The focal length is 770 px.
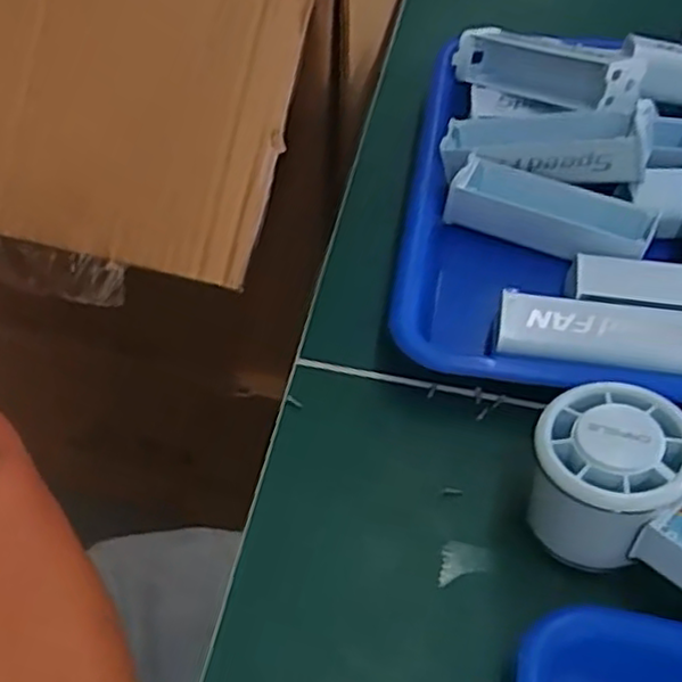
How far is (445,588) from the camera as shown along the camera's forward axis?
32.5cm

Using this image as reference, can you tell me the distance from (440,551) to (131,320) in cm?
51.5

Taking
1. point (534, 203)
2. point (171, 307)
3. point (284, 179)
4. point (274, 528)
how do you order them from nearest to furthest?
1. point (274, 528)
2. point (534, 203)
3. point (284, 179)
4. point (171, 307)

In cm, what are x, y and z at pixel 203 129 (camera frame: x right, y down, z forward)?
(-7.6, -11.4, 42.9)

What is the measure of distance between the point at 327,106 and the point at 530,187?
0.138m

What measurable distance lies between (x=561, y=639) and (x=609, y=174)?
0.779 feet

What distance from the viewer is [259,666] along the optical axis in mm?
303

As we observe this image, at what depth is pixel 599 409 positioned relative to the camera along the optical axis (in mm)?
307

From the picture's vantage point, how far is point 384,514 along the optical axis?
34.6cm

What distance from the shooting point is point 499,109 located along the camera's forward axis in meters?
0.461

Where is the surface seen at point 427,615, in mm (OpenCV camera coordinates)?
(36, 115, 317)

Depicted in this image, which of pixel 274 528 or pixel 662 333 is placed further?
pixel 662 333

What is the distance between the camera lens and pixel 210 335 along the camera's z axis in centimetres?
75.9

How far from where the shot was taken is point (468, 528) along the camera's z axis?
0.341 meters

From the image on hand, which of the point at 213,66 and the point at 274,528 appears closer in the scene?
the point at 274,528

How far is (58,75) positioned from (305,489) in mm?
270

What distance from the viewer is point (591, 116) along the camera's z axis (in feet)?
1.397

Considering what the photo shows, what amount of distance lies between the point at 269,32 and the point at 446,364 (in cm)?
19.3

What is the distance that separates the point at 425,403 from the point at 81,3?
0.935 feet

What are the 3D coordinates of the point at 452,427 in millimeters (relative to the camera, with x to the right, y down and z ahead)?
(53, 42, 374)

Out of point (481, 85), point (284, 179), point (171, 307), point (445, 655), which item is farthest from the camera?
point (171, 307)

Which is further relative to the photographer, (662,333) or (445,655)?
(662,333)

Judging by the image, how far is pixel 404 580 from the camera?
32.7cm
